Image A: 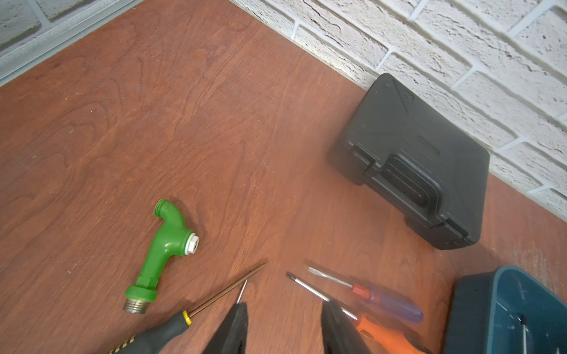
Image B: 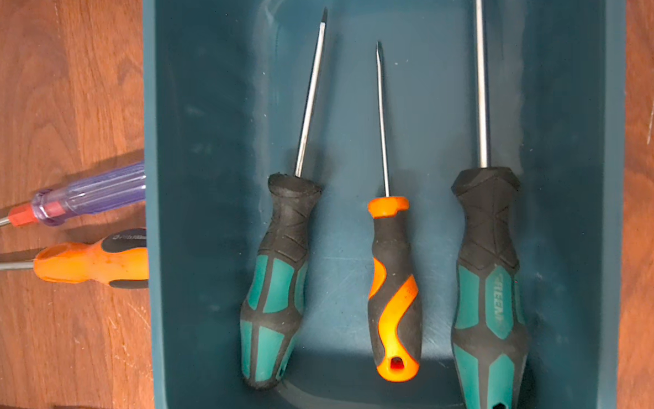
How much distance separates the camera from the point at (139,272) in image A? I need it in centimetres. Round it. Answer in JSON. {"value_cm": 23}
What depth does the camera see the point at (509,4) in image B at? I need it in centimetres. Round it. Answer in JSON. {"value_cm": 17}
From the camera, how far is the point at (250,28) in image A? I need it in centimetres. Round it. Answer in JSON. {"value_cm": 43}
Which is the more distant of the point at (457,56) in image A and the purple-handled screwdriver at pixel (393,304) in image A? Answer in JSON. {"value": "point at (457,56) in image A"}
